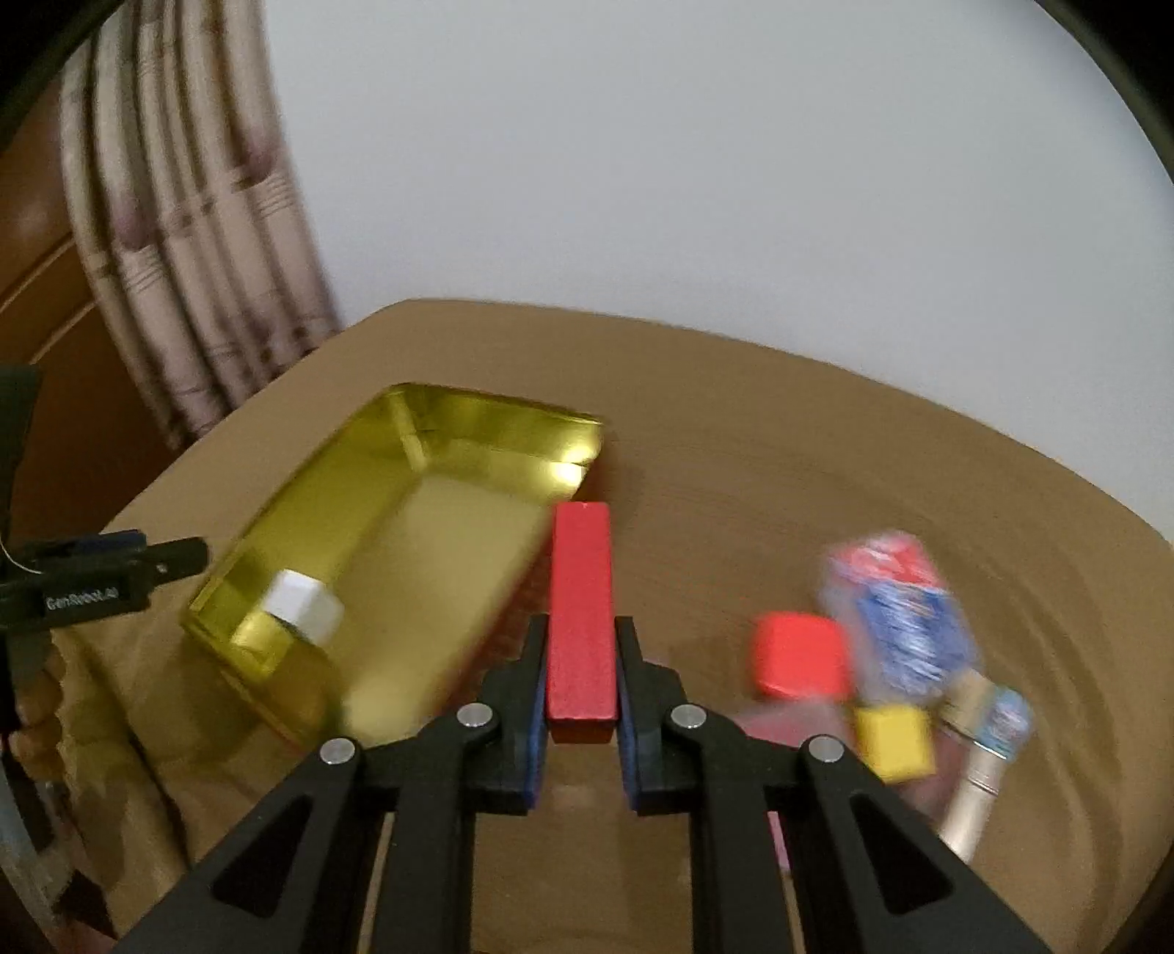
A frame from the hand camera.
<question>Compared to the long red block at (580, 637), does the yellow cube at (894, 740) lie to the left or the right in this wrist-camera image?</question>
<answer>right</answer>
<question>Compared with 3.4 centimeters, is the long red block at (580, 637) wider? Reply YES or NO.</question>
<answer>NO</answer>
